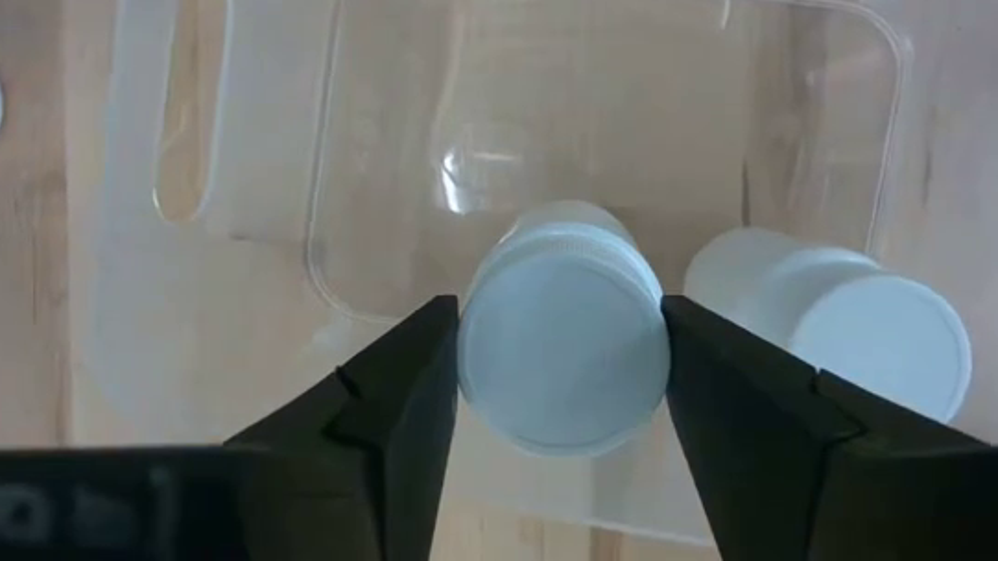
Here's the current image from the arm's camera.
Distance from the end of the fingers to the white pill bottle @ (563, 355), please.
0.006 meters
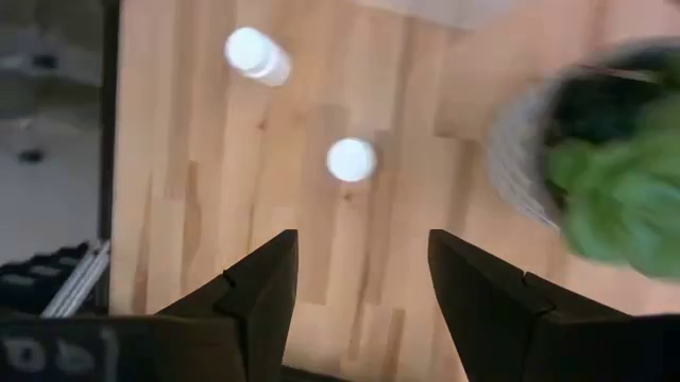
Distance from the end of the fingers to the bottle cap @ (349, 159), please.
0.187 meters
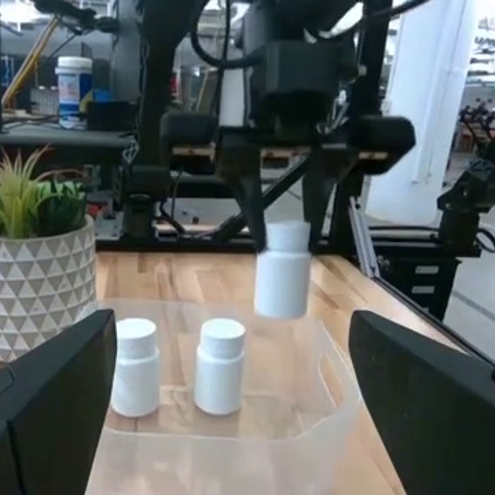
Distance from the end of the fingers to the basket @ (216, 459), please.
0.182 meters
